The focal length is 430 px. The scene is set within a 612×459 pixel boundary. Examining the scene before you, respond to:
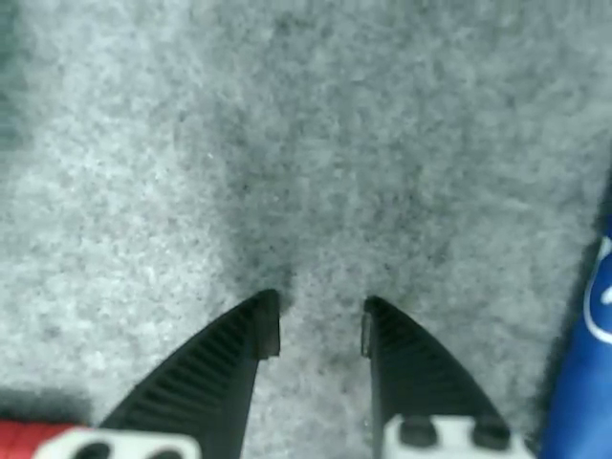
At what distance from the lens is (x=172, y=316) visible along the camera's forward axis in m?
0.13

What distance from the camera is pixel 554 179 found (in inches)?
4.48

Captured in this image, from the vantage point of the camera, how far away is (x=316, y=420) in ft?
0.49

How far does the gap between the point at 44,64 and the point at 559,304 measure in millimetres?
152

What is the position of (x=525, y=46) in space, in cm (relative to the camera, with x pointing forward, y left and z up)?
(10.0, -5.2, 4.1)

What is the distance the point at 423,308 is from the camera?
0.13m

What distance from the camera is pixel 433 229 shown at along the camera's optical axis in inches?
4.71

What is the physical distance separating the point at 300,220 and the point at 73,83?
2.47 inches

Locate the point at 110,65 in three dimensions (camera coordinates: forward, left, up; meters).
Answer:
(0.097, 0.041, 0.036)

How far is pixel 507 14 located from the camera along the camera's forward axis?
0.10 meters

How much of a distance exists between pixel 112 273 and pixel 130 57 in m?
0.06

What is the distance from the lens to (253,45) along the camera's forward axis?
0.10 metres

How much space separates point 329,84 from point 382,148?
0.02m

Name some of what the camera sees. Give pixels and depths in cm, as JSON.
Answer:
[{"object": "blue shirt", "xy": [588, 382], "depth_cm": 12.8}]

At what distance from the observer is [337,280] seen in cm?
12.6
